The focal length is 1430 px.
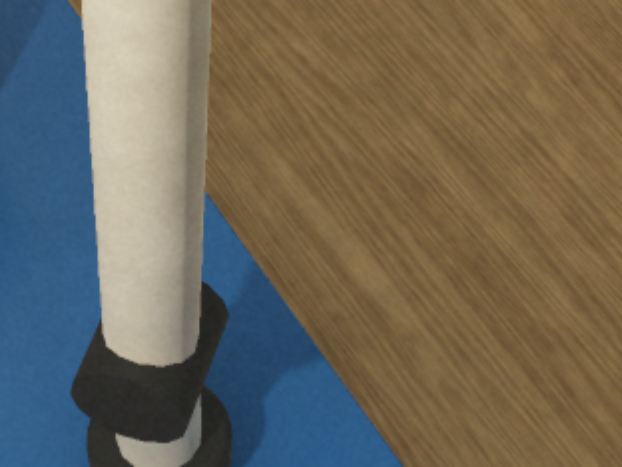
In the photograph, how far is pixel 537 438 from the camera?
1765 millimetres

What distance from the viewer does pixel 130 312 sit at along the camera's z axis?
0.81 m

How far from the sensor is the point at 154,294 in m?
0.79

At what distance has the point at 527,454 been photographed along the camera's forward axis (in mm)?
1751

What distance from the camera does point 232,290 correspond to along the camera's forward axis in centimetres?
109.8

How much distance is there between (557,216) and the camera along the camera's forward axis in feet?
6.44
